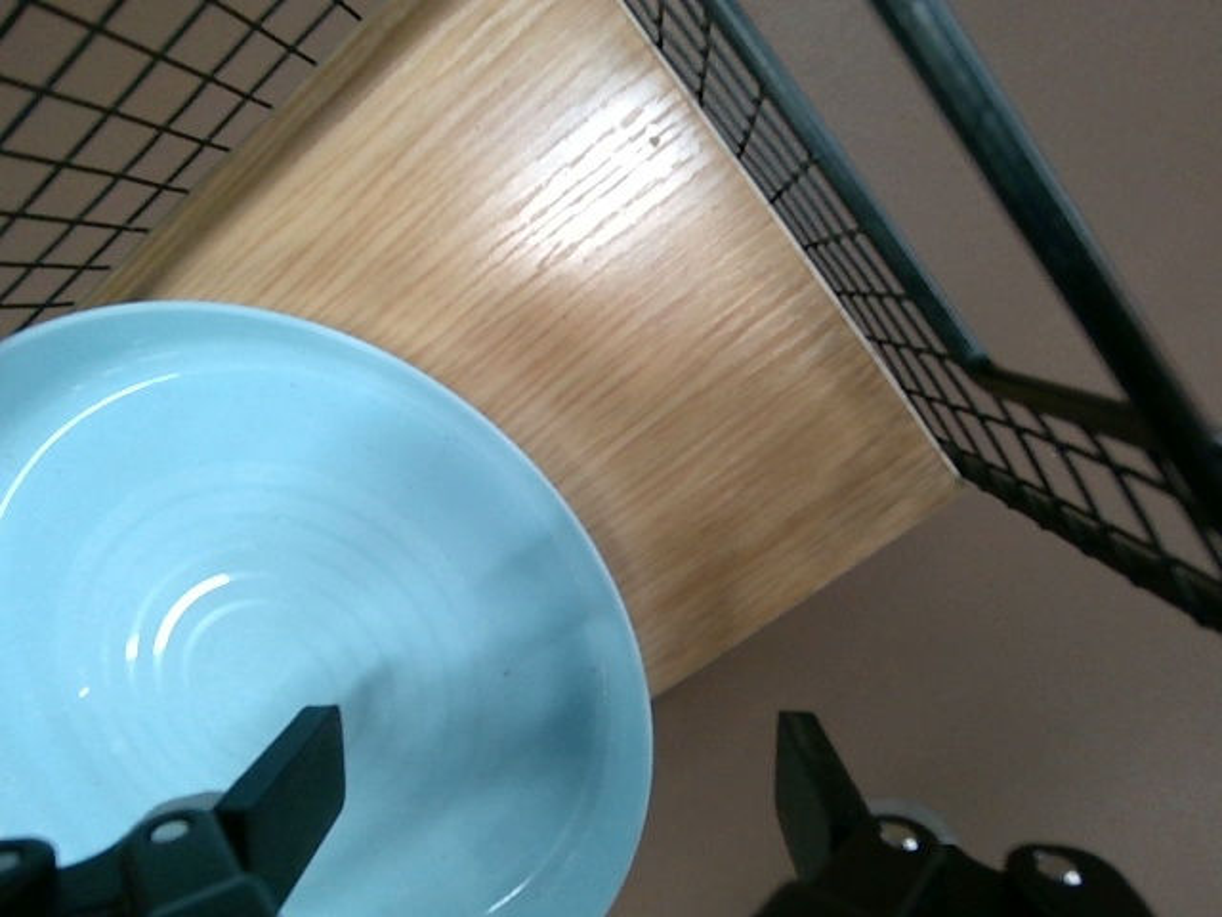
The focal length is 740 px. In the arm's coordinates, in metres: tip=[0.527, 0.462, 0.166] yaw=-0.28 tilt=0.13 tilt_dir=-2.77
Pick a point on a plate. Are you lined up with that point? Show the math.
Plate: at (260, 524)
Where the gripper would land: (571, 714)
Error right in the picture ≈ -0.070 m
Error up in the picture ≈ 0.045 m
Picture right, in the arm's axes = (cos(yaw), sin(yaw)) = (cos(-0.28), sin(-0.28)) = (0.961, -0.276)
Picture up, in the arm's axes = (-sin(yaw), cos(yaw)) = (0.276, 0.961)
Move = error right * picture right + error up * picture up = -0.070 * (0.961, -0.276) + 0.045 * (0.276, 0.961) = (-0.055, 0.063) m
Target = tip + move = (0.527, 0.462) + (-0.055, 0.063) = (0.472, 0.525) m
Length of the move = sqrt((-0.055)^2 + 0.063^2) = 0.084 m
Lined up (within 0.02 m)? 0.084 >= 0.02, so no
